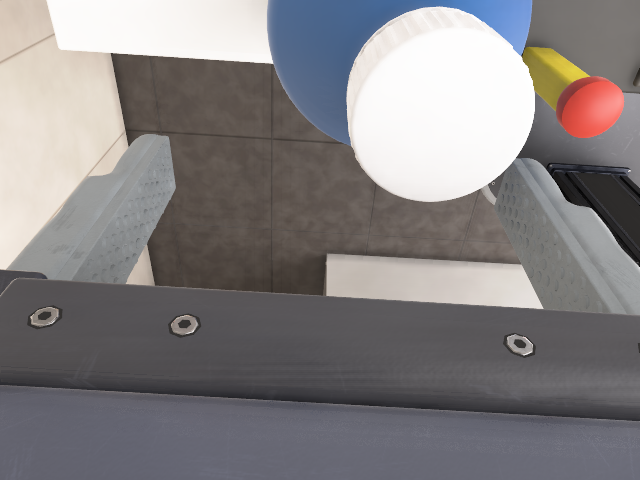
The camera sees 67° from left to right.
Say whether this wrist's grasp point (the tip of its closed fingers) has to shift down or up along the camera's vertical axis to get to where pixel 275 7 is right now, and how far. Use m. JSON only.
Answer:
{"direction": "up", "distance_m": 0.060}

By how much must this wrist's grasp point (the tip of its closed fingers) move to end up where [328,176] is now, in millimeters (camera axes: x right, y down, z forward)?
(18, -159, 1209)

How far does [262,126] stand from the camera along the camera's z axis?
128.6cm

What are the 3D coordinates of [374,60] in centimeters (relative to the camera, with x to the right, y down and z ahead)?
(1.2, -3.9, 10.4)

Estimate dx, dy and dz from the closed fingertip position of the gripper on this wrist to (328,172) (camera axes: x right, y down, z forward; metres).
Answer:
(0.018, -0.169, 1.202)

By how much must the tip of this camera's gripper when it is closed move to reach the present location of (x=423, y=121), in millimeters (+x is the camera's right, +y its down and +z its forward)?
(18, -4, -53)

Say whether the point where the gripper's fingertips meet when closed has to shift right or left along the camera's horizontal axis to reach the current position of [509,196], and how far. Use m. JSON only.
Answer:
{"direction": "right", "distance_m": 0.055}

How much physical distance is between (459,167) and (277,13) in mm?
95

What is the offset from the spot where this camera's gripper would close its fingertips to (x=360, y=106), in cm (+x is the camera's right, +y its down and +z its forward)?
(0.3, -0.7, -5.5)

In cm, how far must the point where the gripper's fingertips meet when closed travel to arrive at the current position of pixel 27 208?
88.8

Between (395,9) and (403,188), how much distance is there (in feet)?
0.166

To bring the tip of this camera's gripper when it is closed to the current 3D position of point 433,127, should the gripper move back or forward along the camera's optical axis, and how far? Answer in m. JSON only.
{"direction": "back", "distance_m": 0.052}

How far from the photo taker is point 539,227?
13.3 cm

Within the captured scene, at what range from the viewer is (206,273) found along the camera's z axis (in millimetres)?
1593

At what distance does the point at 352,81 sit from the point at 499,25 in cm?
6.2

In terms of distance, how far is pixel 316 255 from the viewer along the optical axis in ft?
5.055

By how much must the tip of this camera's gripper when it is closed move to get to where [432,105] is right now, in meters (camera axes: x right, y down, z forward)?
(0.019, -0.007, -0.055)

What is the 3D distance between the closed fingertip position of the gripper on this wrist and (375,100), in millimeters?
57

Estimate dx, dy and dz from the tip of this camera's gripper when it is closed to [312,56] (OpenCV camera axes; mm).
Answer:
(-8, -37, -5)

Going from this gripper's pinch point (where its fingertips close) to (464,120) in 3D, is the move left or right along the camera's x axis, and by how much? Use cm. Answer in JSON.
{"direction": "right", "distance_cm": 2.7}
